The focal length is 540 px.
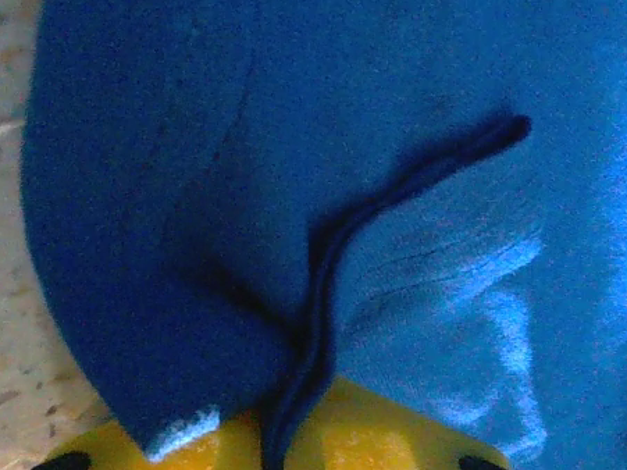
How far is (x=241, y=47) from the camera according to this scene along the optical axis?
0.06 metres

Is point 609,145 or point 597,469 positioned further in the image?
point 597,469

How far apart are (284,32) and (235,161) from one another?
0.02 meters

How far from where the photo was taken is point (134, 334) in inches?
2.85

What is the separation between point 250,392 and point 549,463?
14.5 cm

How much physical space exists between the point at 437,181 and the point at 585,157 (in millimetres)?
40

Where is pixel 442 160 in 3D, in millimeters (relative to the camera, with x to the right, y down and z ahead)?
(21, -12, 91)

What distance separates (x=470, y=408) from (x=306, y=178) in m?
0.08

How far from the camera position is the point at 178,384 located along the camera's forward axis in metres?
0.07

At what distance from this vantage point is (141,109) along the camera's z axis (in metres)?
0.06

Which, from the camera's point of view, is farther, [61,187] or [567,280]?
[567,280]

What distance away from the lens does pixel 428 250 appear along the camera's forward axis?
9.8 centimetres

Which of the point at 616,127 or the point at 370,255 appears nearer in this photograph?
the point at 370,255

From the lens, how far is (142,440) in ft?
0.22

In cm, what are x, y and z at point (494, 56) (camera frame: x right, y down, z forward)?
(2.8, -2.8, 8.6)

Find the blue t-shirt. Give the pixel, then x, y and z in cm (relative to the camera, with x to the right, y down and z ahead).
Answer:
(417, 31), at (1.5, -2.9, 7.6)

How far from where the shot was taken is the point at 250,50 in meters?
0.06

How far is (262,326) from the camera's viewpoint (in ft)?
0.27
